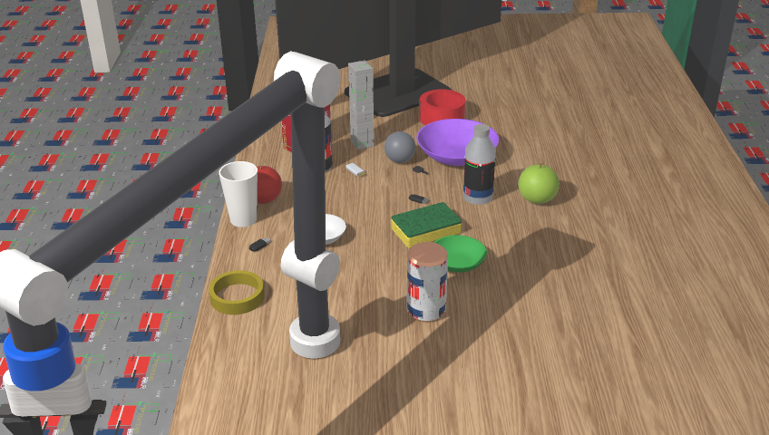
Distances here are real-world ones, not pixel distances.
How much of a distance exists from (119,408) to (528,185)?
1125mm

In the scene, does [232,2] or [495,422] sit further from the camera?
[232,2]

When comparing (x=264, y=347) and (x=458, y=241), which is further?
(x=458, y=241)

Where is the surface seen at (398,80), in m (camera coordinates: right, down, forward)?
(0.033, -0.322, 2.227)

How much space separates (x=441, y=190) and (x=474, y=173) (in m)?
0.105

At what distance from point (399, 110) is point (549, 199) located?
49.6 cm

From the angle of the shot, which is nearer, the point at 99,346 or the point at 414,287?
the point at 414,287

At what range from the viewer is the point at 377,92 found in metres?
2.266

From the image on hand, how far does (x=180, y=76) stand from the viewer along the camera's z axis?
3759 millimetres

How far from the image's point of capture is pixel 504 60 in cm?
243.6

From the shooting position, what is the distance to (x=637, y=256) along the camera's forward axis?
5.676 feet

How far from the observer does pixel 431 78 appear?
232.9 cm

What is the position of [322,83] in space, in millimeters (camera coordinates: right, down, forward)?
(-83, -179, 1269)

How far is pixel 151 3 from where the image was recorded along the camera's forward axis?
441.2cm

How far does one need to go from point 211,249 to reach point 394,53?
928 millimetres

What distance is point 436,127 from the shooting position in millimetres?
2074

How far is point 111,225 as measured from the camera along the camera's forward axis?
1.059 meters
